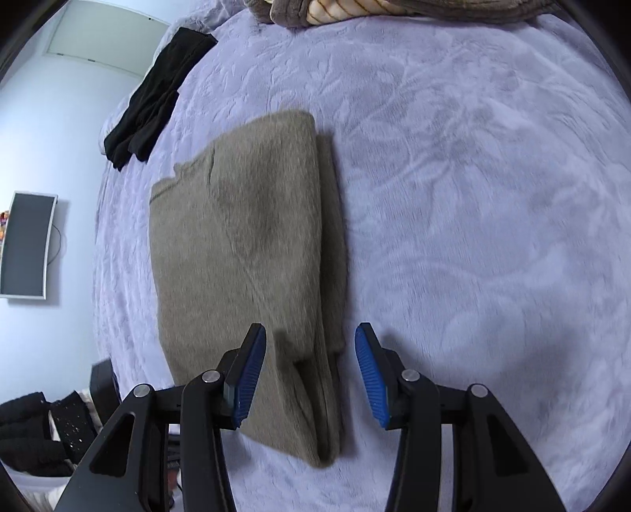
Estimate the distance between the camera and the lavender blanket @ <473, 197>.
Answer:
roughly 4.1 inches
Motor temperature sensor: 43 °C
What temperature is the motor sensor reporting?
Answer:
The motor temperature sensor reads 43 °C.
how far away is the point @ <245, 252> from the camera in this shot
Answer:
roughly 6.2 inches
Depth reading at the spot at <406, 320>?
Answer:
roughly 4.8 inches
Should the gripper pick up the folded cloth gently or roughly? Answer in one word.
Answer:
Gently
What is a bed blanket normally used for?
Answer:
It is used to keep a person warm while they rest or sleep.
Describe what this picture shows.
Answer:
A black gripper with blue fingertips is held over a folded grey-brown piece of fabric on a pale purple blanket, with black fabric items nearby.
